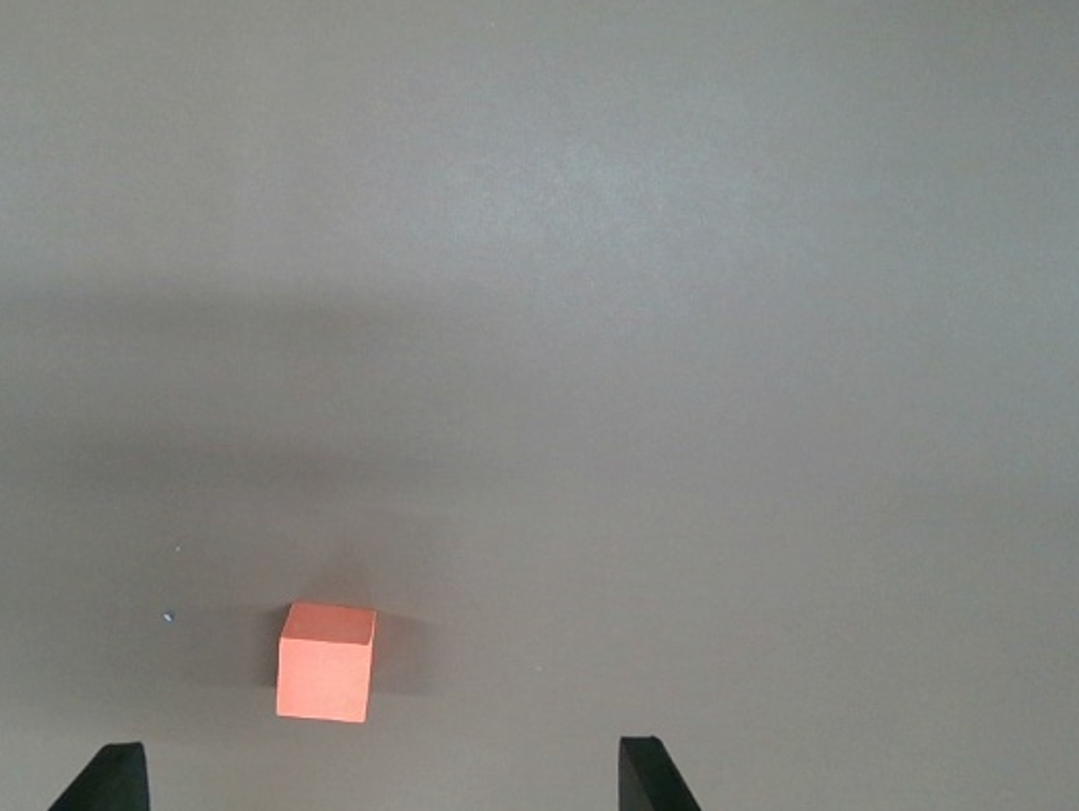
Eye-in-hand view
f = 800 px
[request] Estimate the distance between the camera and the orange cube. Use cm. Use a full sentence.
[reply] From the lens, the orange cube is about 54.5 cm away.
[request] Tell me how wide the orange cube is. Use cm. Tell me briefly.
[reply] In reality, the orange cube is 6.5 cm wide.
